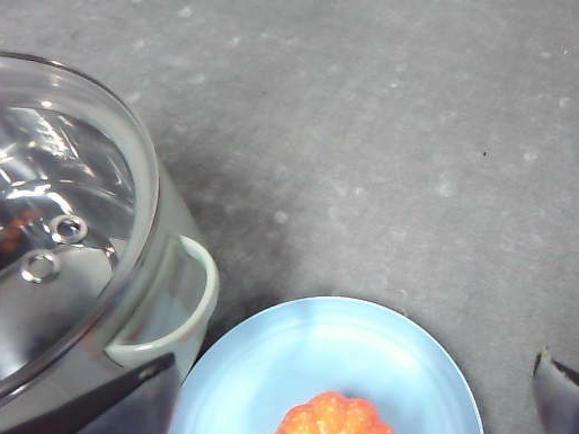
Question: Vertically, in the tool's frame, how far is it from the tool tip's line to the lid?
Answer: Up by 1.6 centimetres.

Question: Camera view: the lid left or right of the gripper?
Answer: Left.

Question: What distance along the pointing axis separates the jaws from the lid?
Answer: 23.3 centimetres.

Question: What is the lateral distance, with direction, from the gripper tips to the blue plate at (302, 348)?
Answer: Left by 4.0 centimetres.

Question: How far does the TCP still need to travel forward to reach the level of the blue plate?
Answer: 20.4 centimetres.

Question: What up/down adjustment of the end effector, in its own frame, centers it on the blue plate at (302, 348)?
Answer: Down by 11.3 centimetres.

